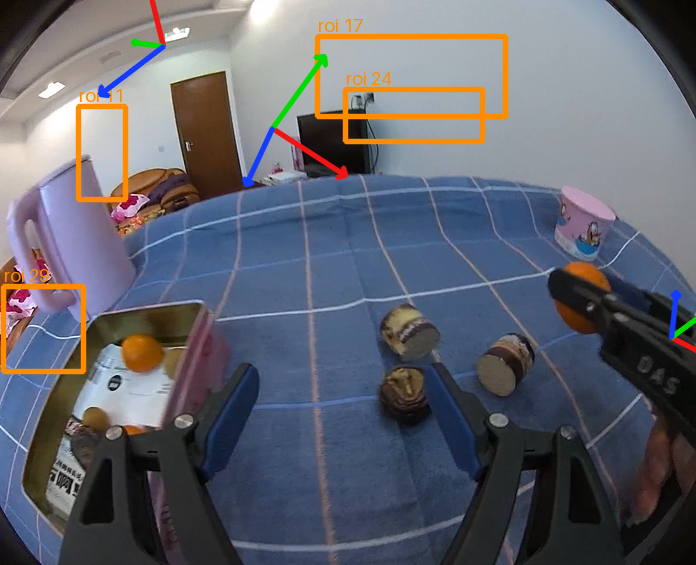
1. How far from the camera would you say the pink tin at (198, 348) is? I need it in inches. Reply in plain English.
About 6.0 inches.
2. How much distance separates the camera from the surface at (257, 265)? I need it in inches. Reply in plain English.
About 11.8 inches.
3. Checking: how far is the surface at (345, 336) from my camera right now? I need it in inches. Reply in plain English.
Looks like 8.0 inches.
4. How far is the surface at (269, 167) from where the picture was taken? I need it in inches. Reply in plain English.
It's 115.5 inches away.
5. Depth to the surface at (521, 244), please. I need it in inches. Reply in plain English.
It's 11.8 inches away.
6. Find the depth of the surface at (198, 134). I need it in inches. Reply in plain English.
About 117.5 inches from the camera.
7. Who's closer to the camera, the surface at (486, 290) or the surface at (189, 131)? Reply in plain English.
Looks like the surface at (486, 290).
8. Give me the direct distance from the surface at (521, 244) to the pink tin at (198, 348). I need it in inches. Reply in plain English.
It comes to 15.2 inches.
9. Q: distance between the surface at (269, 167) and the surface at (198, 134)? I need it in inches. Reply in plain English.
Roughly 57.4 inches in a straight line.
